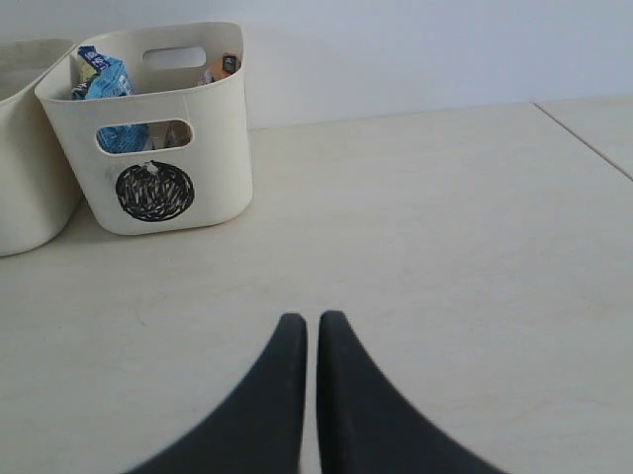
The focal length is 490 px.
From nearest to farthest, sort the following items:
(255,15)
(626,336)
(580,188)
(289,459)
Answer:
(289,459)
(626,336)
(580,188)
(255,15)

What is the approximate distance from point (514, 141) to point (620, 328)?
30.6 centimetres

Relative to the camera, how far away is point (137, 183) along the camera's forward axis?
44.2 cm

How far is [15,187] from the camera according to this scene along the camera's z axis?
433 mm

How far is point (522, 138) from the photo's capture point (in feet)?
1.979

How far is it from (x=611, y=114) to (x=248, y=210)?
1.620ft

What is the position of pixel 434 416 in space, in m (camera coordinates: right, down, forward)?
(0.073, 0.122, 0.298)

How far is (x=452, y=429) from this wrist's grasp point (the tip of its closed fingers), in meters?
0.210

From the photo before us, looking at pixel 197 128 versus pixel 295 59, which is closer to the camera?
pixel 197 128

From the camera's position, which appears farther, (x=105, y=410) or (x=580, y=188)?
(x=580, y=188)

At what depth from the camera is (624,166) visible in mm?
530

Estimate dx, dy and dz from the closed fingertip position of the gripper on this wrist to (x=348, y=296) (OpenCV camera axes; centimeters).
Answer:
(2.8, 3.3, 26.9)

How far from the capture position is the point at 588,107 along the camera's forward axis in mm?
667

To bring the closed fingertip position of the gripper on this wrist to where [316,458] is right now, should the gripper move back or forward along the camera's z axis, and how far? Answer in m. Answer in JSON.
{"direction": "forward", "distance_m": 0.164}

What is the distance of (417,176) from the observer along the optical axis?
54.4 centimetres

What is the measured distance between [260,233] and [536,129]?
15.15 inches

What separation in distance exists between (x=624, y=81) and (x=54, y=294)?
758mm

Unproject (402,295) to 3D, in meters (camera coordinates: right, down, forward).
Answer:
(0.069, 0.064, 0.386)

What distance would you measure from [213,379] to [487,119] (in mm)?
502

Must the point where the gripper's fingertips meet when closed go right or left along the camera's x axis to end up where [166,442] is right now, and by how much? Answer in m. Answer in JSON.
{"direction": "left", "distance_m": 0.088}

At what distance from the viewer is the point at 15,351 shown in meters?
0.368

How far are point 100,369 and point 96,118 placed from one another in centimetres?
19.7

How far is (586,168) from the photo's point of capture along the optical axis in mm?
531

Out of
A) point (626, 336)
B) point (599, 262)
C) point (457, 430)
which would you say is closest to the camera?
point (457, 430)

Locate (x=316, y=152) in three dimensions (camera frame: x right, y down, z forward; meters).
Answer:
(0.003, -0.079, 0.613)

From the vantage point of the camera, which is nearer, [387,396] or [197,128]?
[387,396]

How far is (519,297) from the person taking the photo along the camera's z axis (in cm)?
37.6
